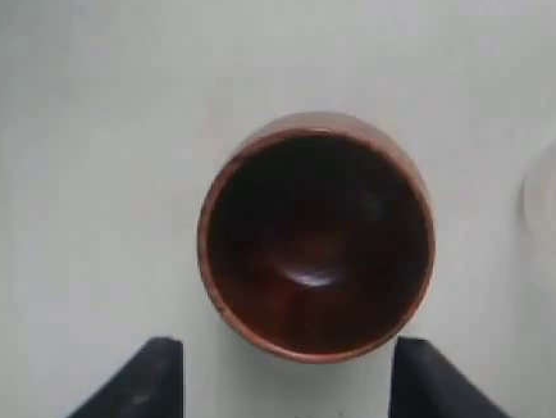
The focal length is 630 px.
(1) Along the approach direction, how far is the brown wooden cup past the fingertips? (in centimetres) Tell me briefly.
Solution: Roughly 11.7 cm.
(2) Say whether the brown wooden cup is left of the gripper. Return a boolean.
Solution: False
